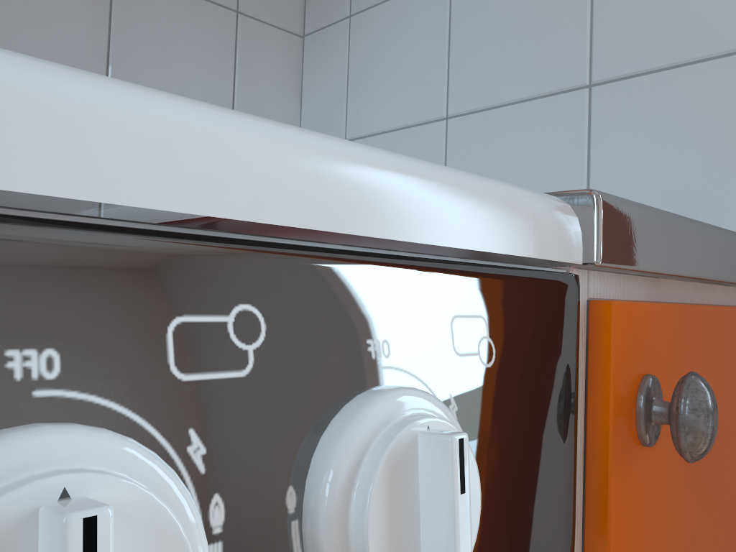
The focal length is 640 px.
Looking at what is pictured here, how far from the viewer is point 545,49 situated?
2.30 feet

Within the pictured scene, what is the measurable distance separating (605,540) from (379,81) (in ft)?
2.36

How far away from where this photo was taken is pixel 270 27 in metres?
0.98

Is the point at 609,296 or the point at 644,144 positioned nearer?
the point at 609,296

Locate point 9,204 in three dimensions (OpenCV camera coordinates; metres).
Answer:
(-0.20, -0.04, 0.38)

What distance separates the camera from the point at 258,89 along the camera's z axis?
0.96 metres

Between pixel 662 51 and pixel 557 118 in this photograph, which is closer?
pixel 662 51

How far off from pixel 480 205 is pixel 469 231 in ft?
0.04

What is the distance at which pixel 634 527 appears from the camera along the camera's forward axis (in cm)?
29

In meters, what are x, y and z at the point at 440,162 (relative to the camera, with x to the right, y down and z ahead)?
(0.12, -0.13, 0.80)

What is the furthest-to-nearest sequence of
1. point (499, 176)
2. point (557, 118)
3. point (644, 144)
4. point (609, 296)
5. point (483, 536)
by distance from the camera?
1. point (499, 176)
2. point (557, 118)
3. point (644, 144)
4. point (609, 296)
5. point (483, 536)

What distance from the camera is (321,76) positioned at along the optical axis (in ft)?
3.21

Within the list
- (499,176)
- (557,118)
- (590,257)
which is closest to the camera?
(590,257)

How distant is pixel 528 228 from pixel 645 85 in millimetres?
471

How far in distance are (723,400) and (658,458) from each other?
98 mm

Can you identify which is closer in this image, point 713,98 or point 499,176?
point 713,98

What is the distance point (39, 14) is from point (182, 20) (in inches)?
7.5

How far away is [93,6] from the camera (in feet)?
2.61

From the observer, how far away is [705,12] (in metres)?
0.58

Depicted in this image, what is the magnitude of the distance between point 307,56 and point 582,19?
0.47 meters

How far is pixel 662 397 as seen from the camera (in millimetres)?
305

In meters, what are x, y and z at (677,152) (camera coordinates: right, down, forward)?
(0.30, -0.11, 0.59)

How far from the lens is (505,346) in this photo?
0.21 meters
